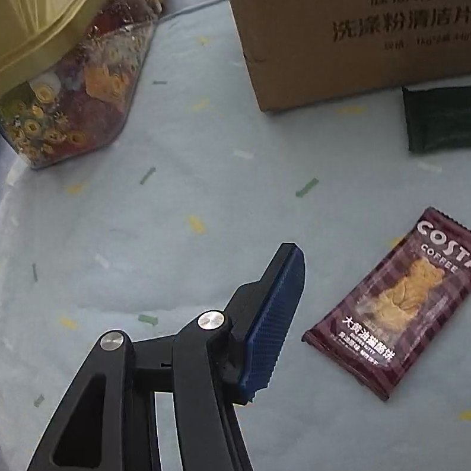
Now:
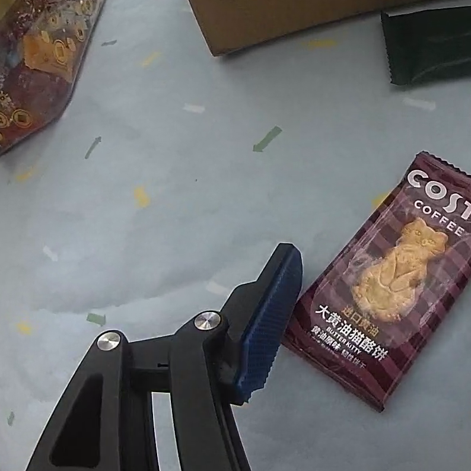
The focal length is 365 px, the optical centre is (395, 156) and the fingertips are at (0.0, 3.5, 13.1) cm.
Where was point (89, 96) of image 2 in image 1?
[143, 130]
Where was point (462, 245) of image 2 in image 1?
[455, 279]
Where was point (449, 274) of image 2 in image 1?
[444, 300]
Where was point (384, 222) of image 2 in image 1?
[397, 259]
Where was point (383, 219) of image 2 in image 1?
[397, 256]
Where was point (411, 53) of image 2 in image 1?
[425, 125]
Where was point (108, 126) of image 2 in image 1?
[162, 159]
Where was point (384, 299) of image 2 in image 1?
[395, 315]
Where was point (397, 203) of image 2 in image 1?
[408, 245]
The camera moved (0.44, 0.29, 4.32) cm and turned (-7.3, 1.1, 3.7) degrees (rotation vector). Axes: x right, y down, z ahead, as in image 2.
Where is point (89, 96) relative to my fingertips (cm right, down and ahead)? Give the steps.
Same point in image 1: (143, 130)
Lens distortion: too large to triangulate
Depth ≈ 17.0 cm
Right of the camera ≈ -19.5 cm
Down from the camera ≈ -3.8 cm
Offset = (right, down, depth) − fingertips = (-19.5, -3.8, 17.0) − (0.0, 3.5, 13.1) = (-19.5, -7.3, 3.9) cm
Between the fingers? no
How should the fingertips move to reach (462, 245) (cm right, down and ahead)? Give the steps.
Same point in image 1: (455, 279)
Lens distortion: too large to triangulate
Depth ≈ 12.5 cm
Right of the camera ≈ 2.4 cm
Down from the camera ≈ 3.2 cm
Offset = (right, down, depth) − fingertips = (2.4, 3.2, 12.5) − (0.0, 3.5, 13.1) = (2.4, -0.3, -0.6) cm
Between the fingers? maybe
